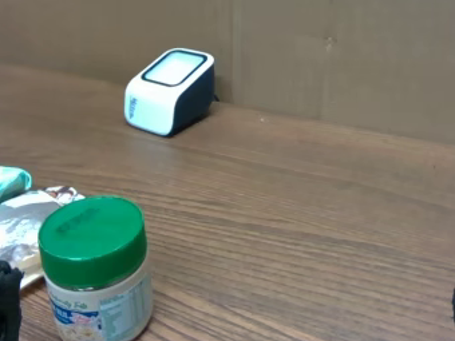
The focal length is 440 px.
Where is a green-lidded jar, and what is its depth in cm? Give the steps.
Location: (93, 240)
Endpoints: (47, 282), (149, 266)
Size in pixels = sqrt((149 - 47)^2 + (282 - 266)^2) = 103 px
True size ≈ 6.2 cm
Distance = focal length * true size / size in pixels = 440 * 6.2 / 103 = 26.5 cm
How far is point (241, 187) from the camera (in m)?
0.48
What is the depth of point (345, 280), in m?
0.35
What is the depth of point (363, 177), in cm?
50.2
